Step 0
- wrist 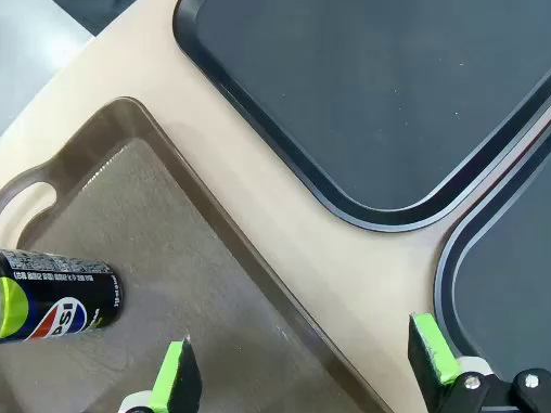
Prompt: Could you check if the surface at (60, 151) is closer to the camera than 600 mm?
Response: Yes.

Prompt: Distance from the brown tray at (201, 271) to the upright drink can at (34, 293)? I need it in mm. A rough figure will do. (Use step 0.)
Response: 110 mm.

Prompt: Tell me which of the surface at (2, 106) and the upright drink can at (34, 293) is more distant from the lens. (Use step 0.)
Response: The surface at (2, 106).

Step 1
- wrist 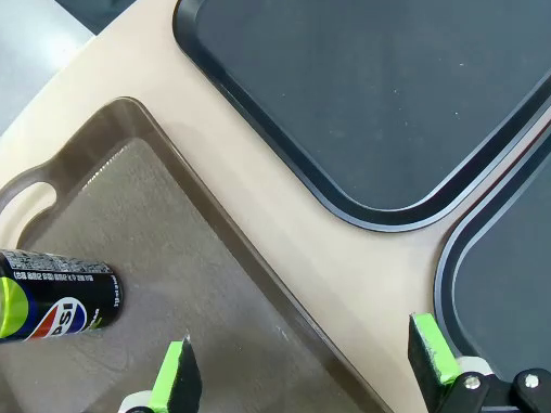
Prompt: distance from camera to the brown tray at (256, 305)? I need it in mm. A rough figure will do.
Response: 242 mm.

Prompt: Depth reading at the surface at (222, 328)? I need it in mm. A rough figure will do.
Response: 243 mm.

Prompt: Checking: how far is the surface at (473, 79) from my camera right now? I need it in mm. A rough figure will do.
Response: 236 mm.

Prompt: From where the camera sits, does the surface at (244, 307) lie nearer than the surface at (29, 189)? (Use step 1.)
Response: Yes.

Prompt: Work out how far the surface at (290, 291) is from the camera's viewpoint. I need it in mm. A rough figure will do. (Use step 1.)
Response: 240 mm.

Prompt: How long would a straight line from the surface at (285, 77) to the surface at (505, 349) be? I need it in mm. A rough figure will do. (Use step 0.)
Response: 233 mm.

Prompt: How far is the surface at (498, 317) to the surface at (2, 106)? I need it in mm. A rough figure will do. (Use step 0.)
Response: 1485 mm.

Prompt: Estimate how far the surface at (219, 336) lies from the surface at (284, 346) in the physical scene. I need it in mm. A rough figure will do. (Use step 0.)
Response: 43 mm.

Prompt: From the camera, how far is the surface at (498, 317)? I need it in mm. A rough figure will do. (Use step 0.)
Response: 214 mm.

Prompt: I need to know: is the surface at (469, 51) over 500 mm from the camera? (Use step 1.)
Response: No.

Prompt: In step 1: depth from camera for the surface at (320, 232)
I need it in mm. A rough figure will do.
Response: 243 mm.

